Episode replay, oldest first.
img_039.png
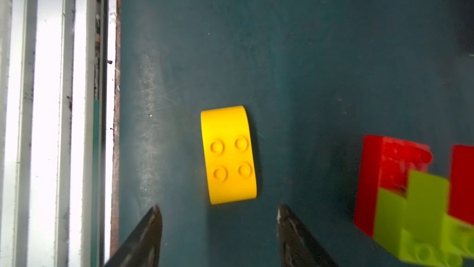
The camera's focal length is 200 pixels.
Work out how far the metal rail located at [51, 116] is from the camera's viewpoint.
Around 15.2 cm.
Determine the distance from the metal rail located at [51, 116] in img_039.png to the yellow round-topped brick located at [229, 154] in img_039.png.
Around 14.1 cm.
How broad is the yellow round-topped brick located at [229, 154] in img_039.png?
Around 3.3 cm.
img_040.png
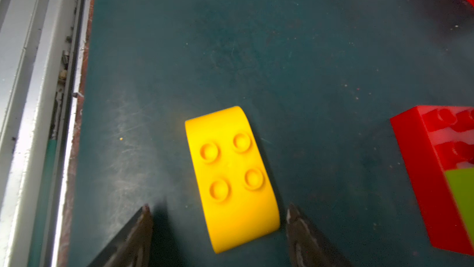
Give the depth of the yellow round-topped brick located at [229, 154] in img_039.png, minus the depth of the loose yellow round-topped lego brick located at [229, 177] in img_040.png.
4.1 cm.
